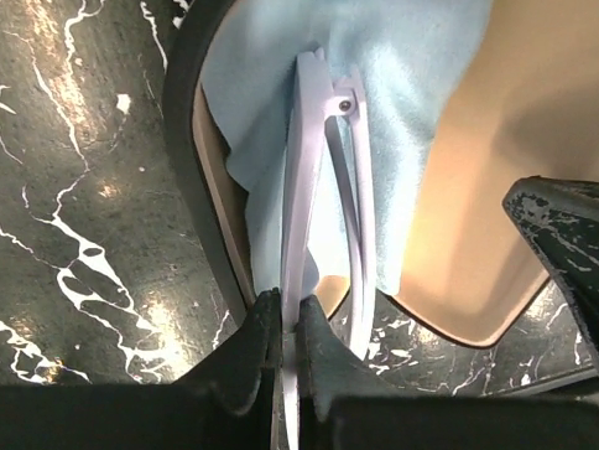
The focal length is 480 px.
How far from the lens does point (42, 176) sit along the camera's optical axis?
17.3 cm

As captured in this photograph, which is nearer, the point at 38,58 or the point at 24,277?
the point at 38,58

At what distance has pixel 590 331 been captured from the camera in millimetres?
113

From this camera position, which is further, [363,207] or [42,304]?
[42,304]

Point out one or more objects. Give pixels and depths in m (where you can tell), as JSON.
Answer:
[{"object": "light blue cloth", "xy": [391, 50]}, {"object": "open case", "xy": [564, 125]}, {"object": "sunglasses", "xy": [311, 148], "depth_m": 0.092}]

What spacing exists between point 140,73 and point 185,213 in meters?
0.06

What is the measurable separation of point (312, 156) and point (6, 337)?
18.9 cm

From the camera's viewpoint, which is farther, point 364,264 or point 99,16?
point 99,16

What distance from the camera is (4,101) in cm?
15.6

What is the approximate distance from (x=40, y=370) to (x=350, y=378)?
20.2cm

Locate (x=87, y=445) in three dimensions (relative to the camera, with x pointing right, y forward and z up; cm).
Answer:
(-1.4, 3.1, -1.5)

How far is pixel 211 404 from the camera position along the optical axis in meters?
0.03

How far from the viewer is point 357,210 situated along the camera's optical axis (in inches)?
4.70

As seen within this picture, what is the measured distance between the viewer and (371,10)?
0.11 metres

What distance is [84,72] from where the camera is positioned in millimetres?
157

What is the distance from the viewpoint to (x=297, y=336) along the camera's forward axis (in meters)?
0.11

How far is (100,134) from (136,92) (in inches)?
0.80

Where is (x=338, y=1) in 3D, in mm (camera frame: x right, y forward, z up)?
(9, 108, 49)
